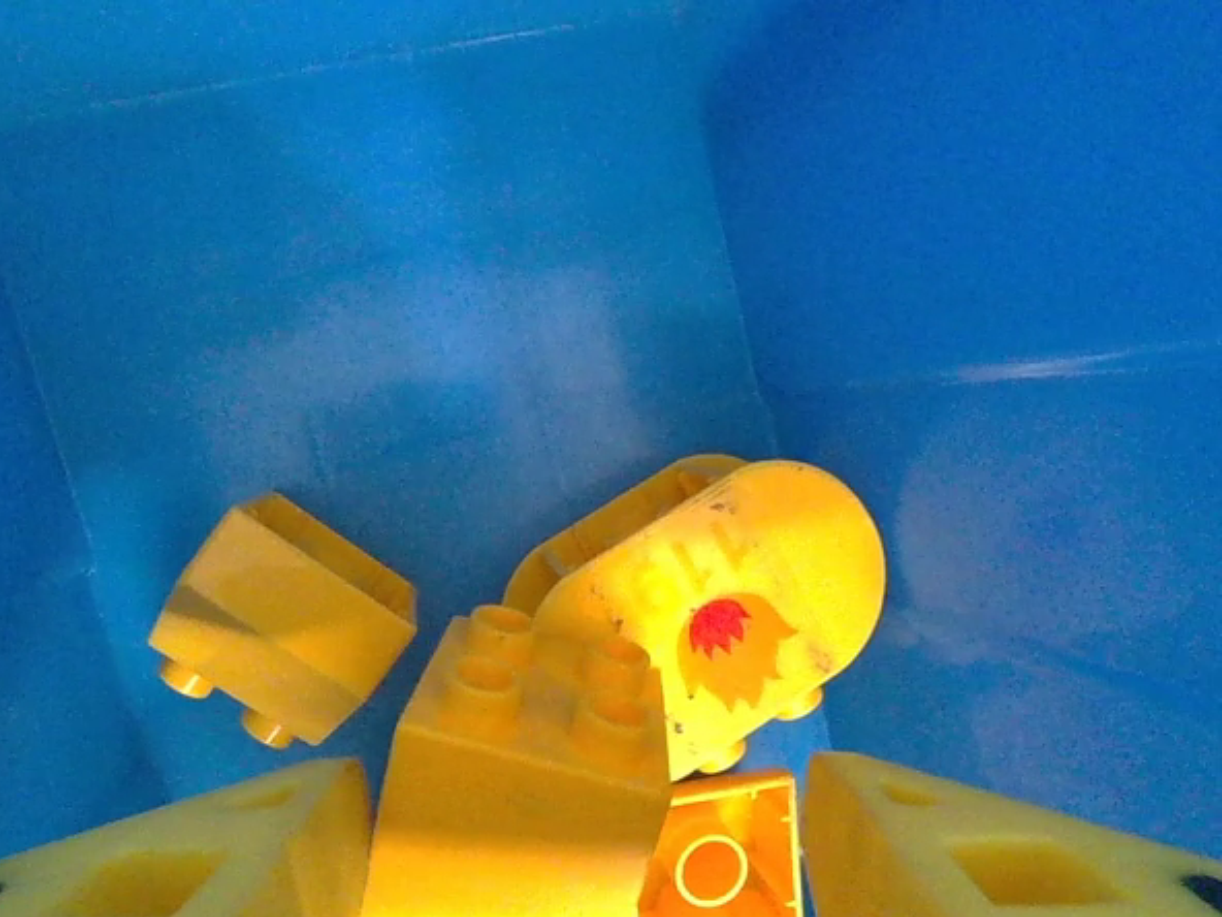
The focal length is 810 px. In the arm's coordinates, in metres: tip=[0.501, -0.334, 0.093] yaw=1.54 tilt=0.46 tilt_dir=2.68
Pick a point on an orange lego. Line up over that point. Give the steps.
Orange lego: at (527, 794)
Going straight down, the gripper lands at: (582, 801)
Offset right in the picture: about -0.007 m
Offset up in the picture: about 0.003 m
Picture right, in the arm's axes = (cos(yaw), sin(yaw)) = (cos(1.54), sin(1.54)) = (0.031, 1.000)
Picture up, in the arm's axes = (-sin(yaw), cos(yaw)) = (-1.000, 0.031)
Move = offset right * picture right + offset up * picture up = -0.007 * (0.031, 1.000) + 0.003 * (-1.000, 0.031) = (-0.003, -0.007) m
New position = tip + move = (0.501, -0.334) + (-0.003, -0.007) = (0.498, -0.341) m
Length of the move = sqrt((-0.003)^2 + (-0.007)^2) = 0.008 m
Lined up to begin with (within 0.02 m)? 0.008 < 0.02, so yes
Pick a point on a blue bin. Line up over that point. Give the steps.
Blue bin: at (430, 269)
Going straight down, the gripper lands at: (582, 801)
Offset right in the picture: about -0.015 m
Offset up in the picture: about 0.075 m
Picture right, in the arm's axes = (cos(yaw), sin(yaw)) = (cos(1.54), sin(1.54)) = (0.031, 1.000)
Picture up, in the arm's axes = (-sin(yaw), cos(yaw)) = (-1.000, 0.031)
Move = offset right * picture right + offset up * picture up = -0.015 * (0.031, 1.000) + 0.075 * (-1.000, 0.031) = (-0.075, -0.013) m
New position = tip + move = (0.501, -0.334) + (-0.075, -0.013) = (0.426, -0.347) m
Length of the move = sqrt((-0.075)^2 + (-0.013)^2) = 0.076 m
Lined up to begin with (within 0.02 m)? 0.076 >= 0.02, so no
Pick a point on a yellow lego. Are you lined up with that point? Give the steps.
Yellow lego: at (283, 618)
Going straight down, the gripper lands at: (582, 801)
Offset right in the picture: about -0.037 m
Offset up in the picture: about 0.017 m
Picture right, in the arm's axes = (cos(yaw), sin(yaw)) = (cos(1.54), sin(1.54)) = (0.031, 1.000)
Picture up, in the arm's axes = (-sin(yaw), cos(yaw)) = (-1.000, 0.031)
Move = offset right * picture right + offset up * picture up = -0.037 * (0.031, 1.000) + 0.017 * (-1.000, 0.031) = (-0.018, -0.036) m
New position = tip + move = (0.501, -0.334) + (-0.018, -0.036) = (0.483, -0.370) m
Length of the move = sqrt((-0.018)^2 + (-0.036)^2) = 0.040 m
Lined up (within 0.02 m)? 0.040 >= 0.02, so no
